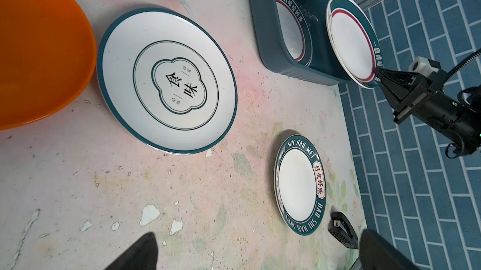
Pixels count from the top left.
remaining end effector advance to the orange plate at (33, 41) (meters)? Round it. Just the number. 0.14
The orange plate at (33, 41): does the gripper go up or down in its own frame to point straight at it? up
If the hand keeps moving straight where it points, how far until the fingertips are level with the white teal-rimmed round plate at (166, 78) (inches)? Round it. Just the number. 8
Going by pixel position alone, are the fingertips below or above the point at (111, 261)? Above
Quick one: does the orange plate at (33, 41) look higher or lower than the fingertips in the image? Higher
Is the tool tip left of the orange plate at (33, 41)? No
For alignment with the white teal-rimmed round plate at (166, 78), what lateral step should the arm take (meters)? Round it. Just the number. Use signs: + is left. 0.12
